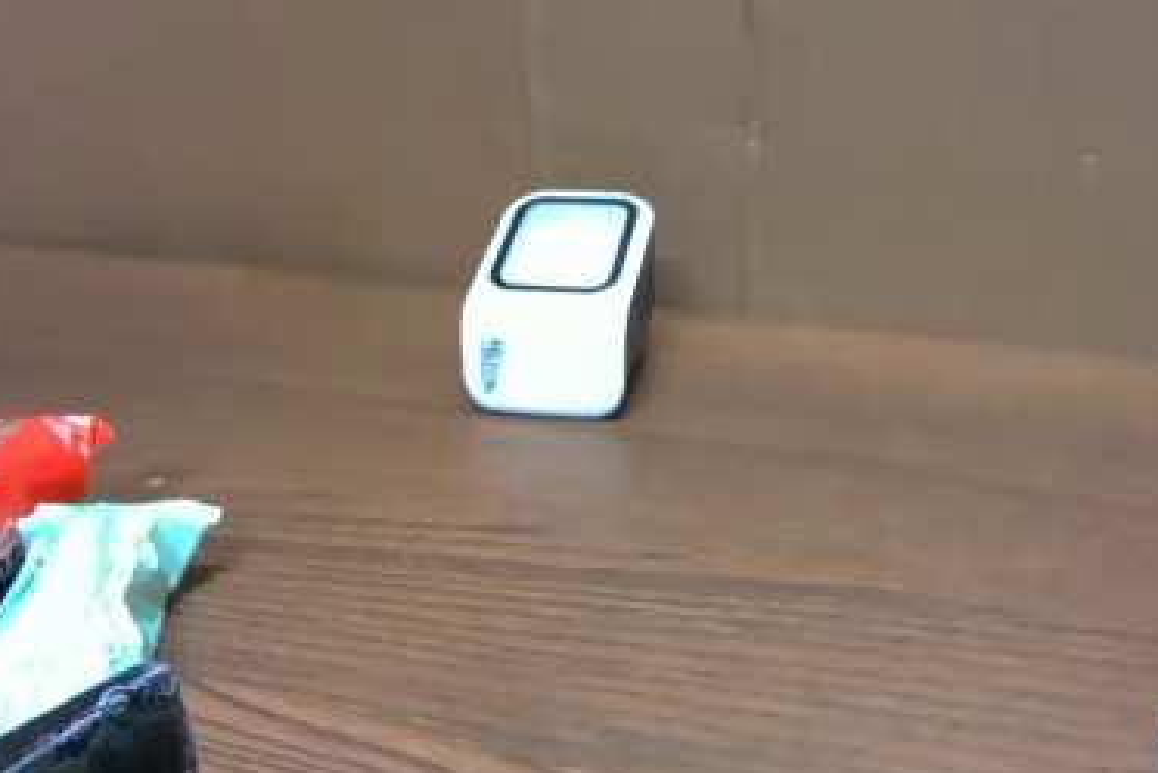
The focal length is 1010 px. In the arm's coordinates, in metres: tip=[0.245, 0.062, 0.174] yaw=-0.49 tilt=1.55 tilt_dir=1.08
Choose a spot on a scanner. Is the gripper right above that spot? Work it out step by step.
Scanner: at (560, 302)
Spot straight below the gripper: below the picture
Error right in the picture ≈ -0.062 m
Error up in the picture ≈ 0.410 m
Picture right, in the arm's axes = (cos(yaw), sin(yaw)) = (cos(-0.49), sin(-0.49)) = (0.882, -0.471)
Picture up, in the arm's axes = (-sin(yaw), cos(yaw)) = (0.471, 0.882)
Move = error right * picture right + error up * picture up = -0.062 * (0.882, -0.471) + 0.410 * (0.471, 0.882) = (0.138, 0.391) m
Target = tip + move = (0.245, 0.062) + (0.138, 0.391) = (0.383, 0.453) m
Length of the move = sqrt(0.138^2 + 0.391^2) = 0.415 m
Lined up (within 0.02 m)? 0.415 >= 0.02, so no
